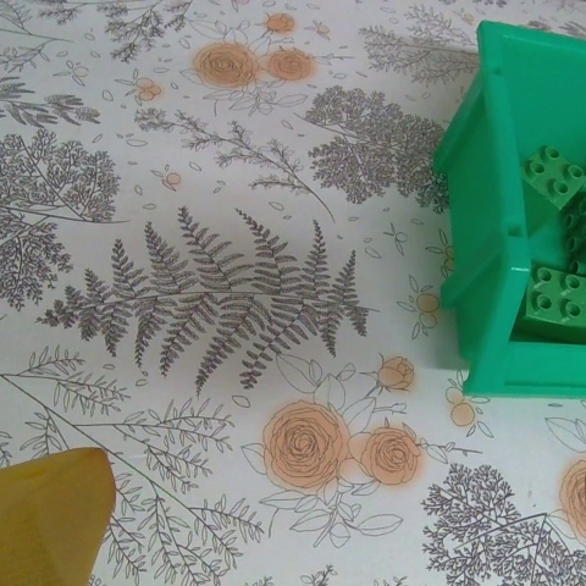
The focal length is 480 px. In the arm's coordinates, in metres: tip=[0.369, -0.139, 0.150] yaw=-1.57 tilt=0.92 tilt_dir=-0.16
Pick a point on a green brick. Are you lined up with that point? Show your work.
Green brick: at (570, 308)
Where the gripper would land if lowered vertically: (288, 498)
Offset right in the image ≈ 0.140 m
Offset up in the image ≈ 0.090 m
Image right, in the arm's axes = (cos(yaw), sin(yaw)) = (cos(-1.57), sin(-1.57)) = (0.001, -1.000)
Image up, in the arm's axes = (-sin(yaw), cos(yaw)) = (1.000, 0.001)
Move = offset right * image right + offset up * image up = 0.140 * (0.001, -1.000) + 0.090 * (1.000, 0.001) = (0.090, -0.140) m
Goal = tip + move = (0.369, -0.139) + (0.090, -0.140) = (0.459, -0.279) m
Length of the move = sqrt(0.090^2 + (-0.140)^2) = 0.166 m
Lined up (within 0.02 m)? 0.166 >= 0.02, so no
